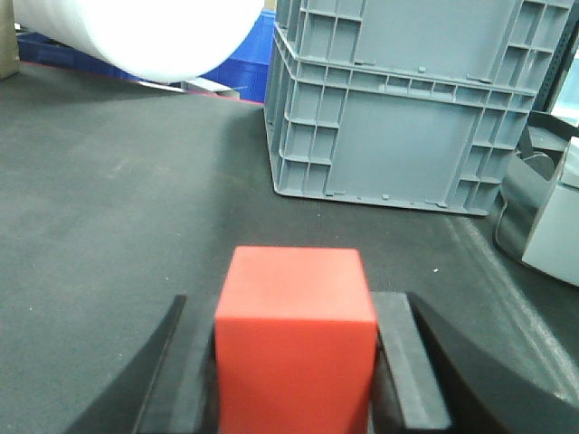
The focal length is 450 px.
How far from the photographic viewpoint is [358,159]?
2.462 feet

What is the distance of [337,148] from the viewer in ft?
2.427

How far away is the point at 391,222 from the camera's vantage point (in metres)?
0.742

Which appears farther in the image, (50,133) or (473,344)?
(50,133)

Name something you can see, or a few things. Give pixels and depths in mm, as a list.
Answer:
- magnetic block (294,334): 89 mm

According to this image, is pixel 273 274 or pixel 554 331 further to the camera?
pixel 554 331

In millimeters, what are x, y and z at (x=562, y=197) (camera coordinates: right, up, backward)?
(376, 6, -622)

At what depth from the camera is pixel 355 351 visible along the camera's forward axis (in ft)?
0.297

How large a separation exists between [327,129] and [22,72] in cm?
93.6

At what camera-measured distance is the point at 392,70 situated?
0.689 meters

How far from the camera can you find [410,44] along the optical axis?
68.0cm

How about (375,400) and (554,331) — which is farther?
(554,331)

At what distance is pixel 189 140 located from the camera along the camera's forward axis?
94.4 cm

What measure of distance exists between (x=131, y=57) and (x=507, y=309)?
956 millimetres

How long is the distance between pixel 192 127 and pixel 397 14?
52.9 cm

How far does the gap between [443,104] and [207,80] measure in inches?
40.20

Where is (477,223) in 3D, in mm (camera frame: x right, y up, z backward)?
(328, -38, -786)

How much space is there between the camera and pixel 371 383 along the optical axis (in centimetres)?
9.4
